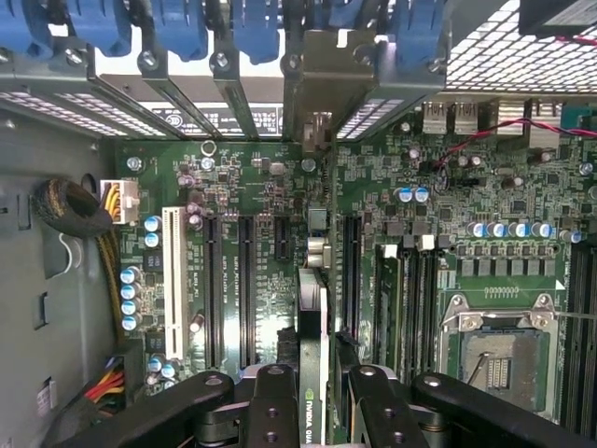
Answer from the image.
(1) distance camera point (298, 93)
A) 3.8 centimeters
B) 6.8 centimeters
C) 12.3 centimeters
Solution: C) 12.3 centimeters
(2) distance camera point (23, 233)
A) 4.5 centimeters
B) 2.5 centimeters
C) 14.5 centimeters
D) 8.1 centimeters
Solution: C) 14.5 centimeters
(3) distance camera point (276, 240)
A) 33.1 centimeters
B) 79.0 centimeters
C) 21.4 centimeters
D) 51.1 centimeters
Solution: C) 21.4 centimeters
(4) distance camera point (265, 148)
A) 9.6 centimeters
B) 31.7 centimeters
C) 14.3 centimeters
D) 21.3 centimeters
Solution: D) 21.3 centimeters
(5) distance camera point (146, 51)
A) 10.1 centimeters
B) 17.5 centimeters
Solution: A) 10.1 centimeters
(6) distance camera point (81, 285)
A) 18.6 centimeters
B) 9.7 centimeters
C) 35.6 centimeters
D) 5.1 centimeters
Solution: A) 18.6 centimeters
